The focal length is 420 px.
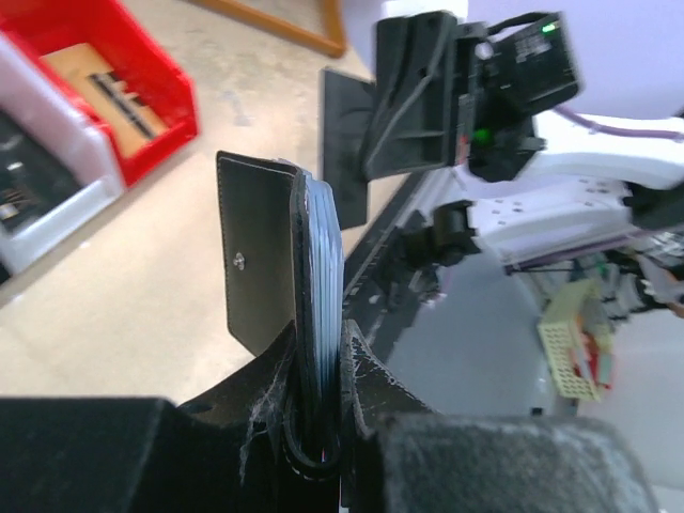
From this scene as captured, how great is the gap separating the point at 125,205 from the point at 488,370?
69.2 cm

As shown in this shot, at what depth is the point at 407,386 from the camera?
2.120ft

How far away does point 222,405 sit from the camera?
73mm

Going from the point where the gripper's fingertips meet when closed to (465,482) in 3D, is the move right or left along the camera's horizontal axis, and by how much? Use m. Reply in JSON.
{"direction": "right", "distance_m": 0.017}

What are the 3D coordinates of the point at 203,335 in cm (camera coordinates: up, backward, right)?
(-8.3, -45.9, -15.9)

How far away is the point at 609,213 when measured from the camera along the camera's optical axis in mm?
516

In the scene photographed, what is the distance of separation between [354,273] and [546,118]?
0.341 metres

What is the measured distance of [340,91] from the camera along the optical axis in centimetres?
23.4

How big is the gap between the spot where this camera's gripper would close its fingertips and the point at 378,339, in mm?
495

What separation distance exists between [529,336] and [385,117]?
858mm

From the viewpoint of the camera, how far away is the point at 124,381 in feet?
1.293

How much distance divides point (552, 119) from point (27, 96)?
0.483m

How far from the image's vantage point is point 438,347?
28.47 inches

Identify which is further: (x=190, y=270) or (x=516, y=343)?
(x=516, y=343)

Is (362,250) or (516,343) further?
(516,343)

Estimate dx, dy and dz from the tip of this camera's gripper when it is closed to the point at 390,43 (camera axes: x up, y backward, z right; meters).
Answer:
(0.171, -0.131, 0.037)

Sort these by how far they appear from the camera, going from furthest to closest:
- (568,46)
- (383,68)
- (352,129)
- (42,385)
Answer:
(42,385) → (568,46) → (383,68) → (352,129)

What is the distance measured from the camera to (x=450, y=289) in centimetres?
79.7

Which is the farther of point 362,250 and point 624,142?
point 362,250

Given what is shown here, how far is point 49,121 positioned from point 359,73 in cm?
56.7

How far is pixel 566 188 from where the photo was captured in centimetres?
54.5

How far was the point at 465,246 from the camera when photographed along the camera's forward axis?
61.9 cm

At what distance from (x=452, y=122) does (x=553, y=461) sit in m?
0.287

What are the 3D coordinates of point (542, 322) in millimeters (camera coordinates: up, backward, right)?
(-149, -996, 470)

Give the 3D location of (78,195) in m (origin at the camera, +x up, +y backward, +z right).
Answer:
(0.058, -0.366, -0.239)

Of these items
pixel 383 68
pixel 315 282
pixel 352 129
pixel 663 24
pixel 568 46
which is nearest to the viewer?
pixel 315 282

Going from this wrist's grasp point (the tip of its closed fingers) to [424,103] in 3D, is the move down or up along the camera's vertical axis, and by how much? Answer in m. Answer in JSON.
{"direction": "up", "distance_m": 0.130}
